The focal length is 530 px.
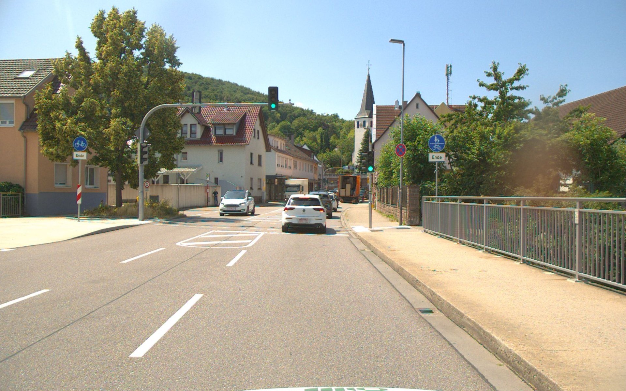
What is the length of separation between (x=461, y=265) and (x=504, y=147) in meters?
13.6

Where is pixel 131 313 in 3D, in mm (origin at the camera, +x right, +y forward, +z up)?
(-2317, 6545, -1438)

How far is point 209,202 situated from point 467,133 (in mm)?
33060

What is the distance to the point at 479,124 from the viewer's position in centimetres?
2547

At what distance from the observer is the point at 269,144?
70.5 m

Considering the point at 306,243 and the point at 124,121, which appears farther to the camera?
the point at 124,121

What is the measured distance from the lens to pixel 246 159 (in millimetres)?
62213

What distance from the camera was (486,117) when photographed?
26.5m

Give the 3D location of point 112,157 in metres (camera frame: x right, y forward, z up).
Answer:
(-10.84, 27.78, 1.74)

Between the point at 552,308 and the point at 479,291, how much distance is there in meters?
1.32

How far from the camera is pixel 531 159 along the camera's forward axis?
2232 centimetres

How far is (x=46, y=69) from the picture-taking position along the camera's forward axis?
33225 mm

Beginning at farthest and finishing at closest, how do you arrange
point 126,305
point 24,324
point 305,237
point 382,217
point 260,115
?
point 260,115 → point 382,217 → point 305,237 → point 126,305 → point 24,324

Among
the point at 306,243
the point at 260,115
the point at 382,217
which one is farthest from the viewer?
the point at 260,115

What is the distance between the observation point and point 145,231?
18.9 m

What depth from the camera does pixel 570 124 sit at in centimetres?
2292

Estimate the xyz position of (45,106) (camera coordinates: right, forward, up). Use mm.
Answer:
(-13375, 25812, 4012)

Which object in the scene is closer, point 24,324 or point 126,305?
point 24,324

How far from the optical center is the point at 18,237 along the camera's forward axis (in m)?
15.5

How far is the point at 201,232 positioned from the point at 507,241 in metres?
11.3

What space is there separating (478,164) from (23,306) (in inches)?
774

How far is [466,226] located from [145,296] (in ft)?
32.0

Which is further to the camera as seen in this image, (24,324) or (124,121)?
(124,121)
